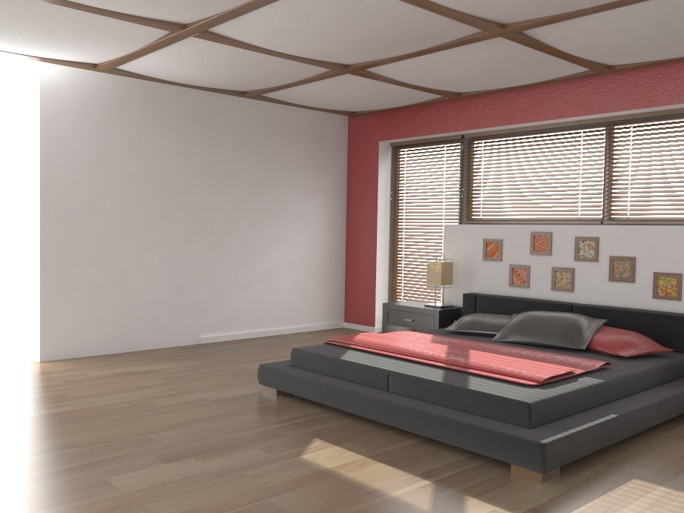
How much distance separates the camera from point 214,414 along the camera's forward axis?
393 cm

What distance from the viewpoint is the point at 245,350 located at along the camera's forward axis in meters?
6.06

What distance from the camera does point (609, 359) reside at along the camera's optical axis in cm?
434

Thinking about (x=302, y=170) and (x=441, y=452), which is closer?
(x=441, y=452)

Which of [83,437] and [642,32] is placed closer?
[83,437]

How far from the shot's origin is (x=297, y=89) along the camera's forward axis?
5.80m

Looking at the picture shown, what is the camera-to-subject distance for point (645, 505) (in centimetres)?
275

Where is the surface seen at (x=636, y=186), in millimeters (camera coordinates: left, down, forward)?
(-2371, -565, 5359)

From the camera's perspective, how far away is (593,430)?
10.6 feet

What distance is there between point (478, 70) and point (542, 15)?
3.67ft

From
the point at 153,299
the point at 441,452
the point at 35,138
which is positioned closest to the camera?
the point at 441,452

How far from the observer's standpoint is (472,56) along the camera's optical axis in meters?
4.62

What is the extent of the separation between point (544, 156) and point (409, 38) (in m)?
2.28

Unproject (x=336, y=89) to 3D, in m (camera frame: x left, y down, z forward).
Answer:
(0.05, -1.45, 5.71)

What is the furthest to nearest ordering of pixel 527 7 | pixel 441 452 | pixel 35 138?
pixel 35 138 → pixel 527 7 → pixel 441 452

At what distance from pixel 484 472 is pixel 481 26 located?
256 centimetres

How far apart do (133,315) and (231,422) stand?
97.2 inches

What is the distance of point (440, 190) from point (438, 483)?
4278 mm

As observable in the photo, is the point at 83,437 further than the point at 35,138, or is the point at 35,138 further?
the point at 35,138

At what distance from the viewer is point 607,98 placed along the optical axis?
532cm

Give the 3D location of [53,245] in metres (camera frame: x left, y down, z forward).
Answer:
(2.37, -0.09, 5.37)

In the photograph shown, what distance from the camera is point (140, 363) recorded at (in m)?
5.36

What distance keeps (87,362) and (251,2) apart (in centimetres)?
329
